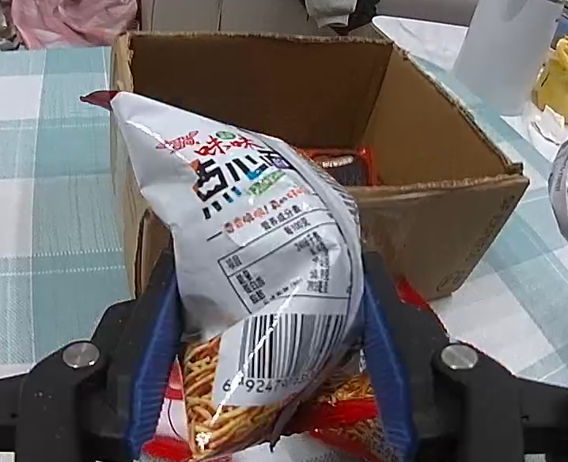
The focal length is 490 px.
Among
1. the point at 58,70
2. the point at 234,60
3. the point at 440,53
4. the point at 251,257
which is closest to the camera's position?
the point at 251,257

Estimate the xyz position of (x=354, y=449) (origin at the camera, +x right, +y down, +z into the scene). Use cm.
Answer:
(4.1, 13.1, 26.5)

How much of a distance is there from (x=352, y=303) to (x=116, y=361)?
0.169 ft

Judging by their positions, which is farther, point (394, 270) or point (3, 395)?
point (394, 270)

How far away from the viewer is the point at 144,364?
83 millimetres

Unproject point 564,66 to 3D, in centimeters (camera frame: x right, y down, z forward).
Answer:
(69.8, -37.1, 100.6)

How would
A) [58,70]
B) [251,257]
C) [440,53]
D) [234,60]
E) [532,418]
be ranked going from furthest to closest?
[440,53], [58,70], [234,60], [251,257], [532,418]

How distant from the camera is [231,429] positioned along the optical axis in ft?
0.315

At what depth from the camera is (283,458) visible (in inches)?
11.29

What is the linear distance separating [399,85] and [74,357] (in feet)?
1.364

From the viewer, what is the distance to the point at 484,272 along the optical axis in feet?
1.437

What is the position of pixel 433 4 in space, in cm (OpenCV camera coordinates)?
(63.6, -92.2, 180.5)

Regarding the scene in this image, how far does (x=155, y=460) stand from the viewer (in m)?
0.267

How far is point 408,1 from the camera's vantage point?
5.790ft

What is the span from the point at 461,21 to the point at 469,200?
6.429 ft

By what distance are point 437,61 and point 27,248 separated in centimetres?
97.9

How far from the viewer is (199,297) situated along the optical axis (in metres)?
0.097

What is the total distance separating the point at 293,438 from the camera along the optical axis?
0.976 ft

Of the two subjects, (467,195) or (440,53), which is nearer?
(467,195)

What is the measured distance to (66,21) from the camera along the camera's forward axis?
1660 millimetres

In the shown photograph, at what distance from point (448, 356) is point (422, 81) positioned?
0.369 metres

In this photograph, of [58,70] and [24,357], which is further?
[58,70]

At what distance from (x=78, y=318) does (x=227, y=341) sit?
0.269m
